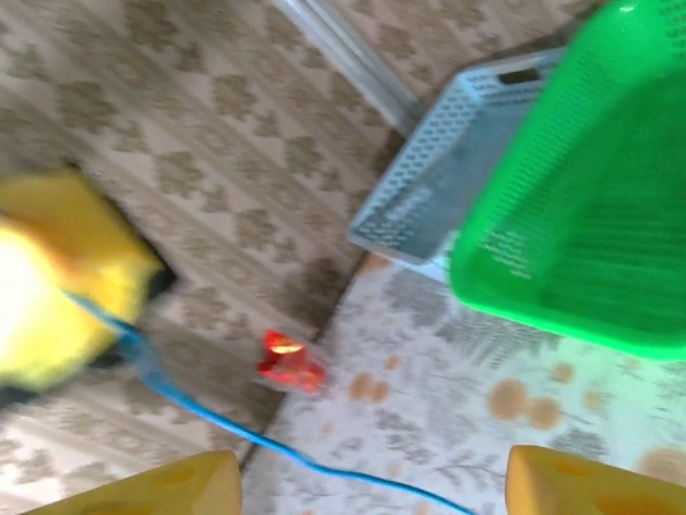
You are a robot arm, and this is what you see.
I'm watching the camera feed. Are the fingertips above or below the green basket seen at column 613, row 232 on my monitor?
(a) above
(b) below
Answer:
(b) below
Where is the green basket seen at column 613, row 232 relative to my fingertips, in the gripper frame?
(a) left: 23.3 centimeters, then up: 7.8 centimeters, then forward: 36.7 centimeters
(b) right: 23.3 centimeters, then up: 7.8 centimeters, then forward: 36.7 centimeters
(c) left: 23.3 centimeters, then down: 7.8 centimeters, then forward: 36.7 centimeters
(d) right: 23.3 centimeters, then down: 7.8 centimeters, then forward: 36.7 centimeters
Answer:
(d) right: 23.3 centimeters, then down: 7.8 centimeters, then forward: 36.7 centimeters
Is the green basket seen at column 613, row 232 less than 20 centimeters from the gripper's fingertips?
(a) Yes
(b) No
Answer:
(b) No
